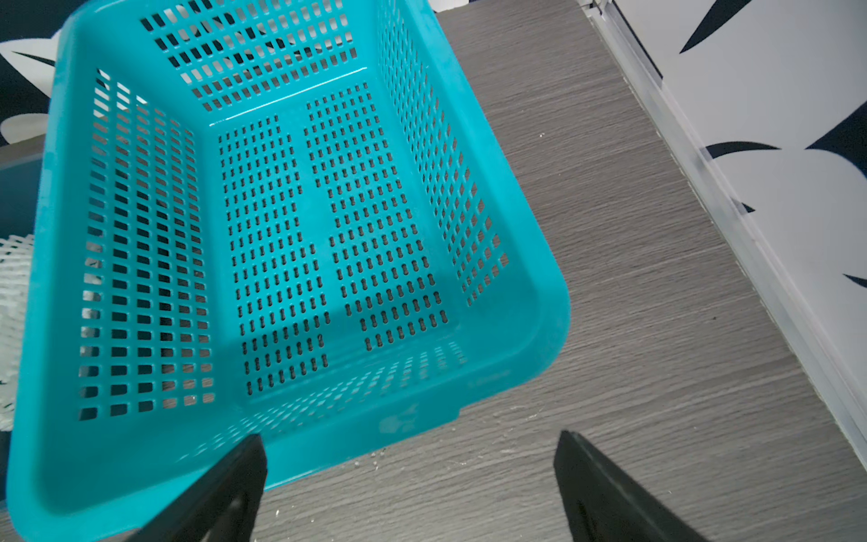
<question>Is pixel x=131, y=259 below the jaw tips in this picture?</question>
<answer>No.</answer>
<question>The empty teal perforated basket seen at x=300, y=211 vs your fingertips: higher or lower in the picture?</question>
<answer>The empty teal perforated basket seen at x=300, y=211 is higher in the picture.</answer>
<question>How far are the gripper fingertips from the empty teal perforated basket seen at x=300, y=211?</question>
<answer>The gap between the jaw tips and the empty teal perforated basket seen at x=300, y=211 is about 9.4 inches.</answer>
